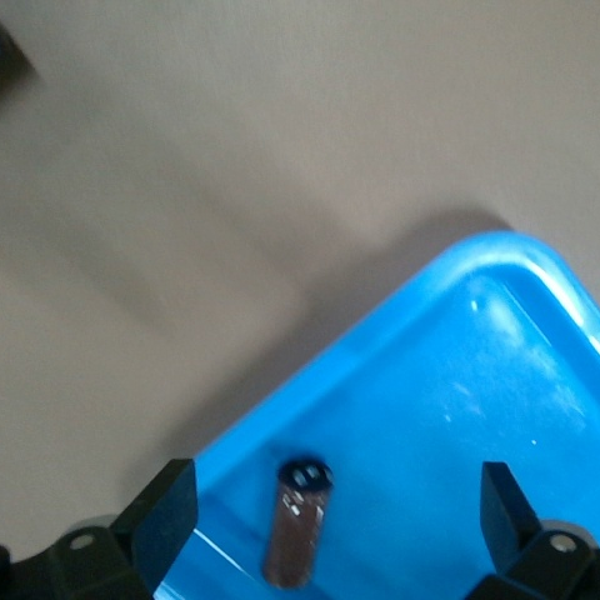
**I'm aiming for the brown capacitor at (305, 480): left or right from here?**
Hmm, left.

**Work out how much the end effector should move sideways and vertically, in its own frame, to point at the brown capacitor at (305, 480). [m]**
Go 0.021 m to the left and 0.032 m down.

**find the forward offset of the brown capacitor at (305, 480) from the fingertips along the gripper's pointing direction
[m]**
0.074 m.

